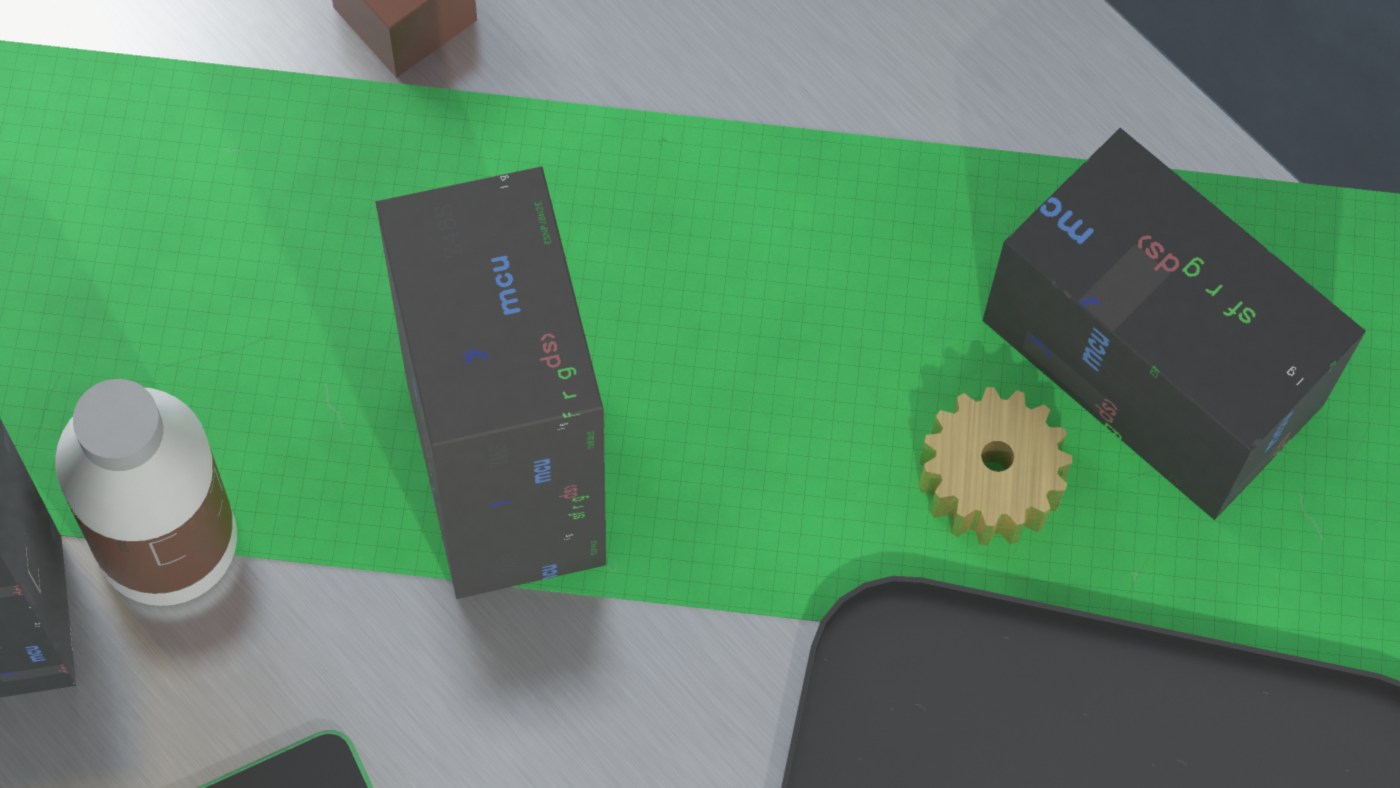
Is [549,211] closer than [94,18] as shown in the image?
Yes

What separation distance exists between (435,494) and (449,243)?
120mm

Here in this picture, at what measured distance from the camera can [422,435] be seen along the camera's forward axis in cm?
114.8

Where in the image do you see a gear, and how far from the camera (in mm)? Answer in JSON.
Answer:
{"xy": [1001, 444], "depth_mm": 1204}

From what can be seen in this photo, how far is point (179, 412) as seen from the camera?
111.8 cm

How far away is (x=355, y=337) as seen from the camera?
4.057ft

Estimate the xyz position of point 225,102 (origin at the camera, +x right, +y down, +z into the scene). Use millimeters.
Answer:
(-196, -121, 1275)

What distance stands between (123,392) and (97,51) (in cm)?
24.5

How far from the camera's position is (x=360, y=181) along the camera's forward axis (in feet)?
4.14

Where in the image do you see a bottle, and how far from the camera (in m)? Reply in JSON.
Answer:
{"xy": [146, 493], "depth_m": 1.102}

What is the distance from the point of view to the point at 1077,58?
4.240ft

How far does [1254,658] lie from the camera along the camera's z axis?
3.897 feet

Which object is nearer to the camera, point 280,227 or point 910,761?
point 910,761

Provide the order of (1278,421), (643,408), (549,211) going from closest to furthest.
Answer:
1. (549,211)
2. (1278,421)
3. (643,408)

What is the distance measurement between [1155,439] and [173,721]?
1.293 feet

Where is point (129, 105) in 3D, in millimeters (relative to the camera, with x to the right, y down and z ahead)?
(-236, -119, 1273)

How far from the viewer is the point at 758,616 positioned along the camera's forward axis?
1198mm

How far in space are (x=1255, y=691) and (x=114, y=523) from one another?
0.44 meters

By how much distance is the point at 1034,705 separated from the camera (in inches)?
46.56
